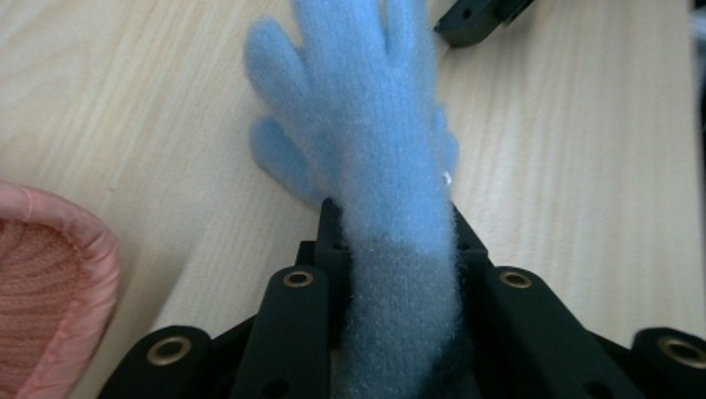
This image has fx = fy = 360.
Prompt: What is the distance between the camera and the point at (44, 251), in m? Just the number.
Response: 0.081

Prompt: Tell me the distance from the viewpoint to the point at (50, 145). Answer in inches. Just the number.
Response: 4.7

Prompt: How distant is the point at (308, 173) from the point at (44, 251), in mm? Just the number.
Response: 63

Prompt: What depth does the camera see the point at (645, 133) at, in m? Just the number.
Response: 0.139

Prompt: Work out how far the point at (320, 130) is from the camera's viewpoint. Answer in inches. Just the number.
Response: 3.5

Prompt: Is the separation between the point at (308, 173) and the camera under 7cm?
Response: No.

